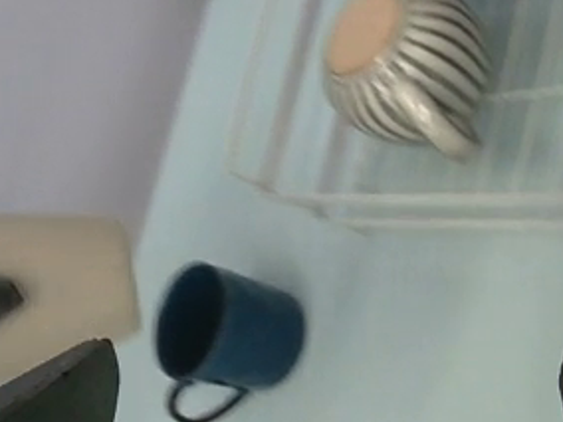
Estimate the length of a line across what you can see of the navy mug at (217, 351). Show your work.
Physical size ≈ 10.8 cm
Opposite edges: (157, 328), (285, 377)
Apparent size = √((285 - 157)² + (377 - 328)²) = 137 px
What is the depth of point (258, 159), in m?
0.71
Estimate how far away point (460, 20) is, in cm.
44.6
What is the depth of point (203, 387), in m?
0.68
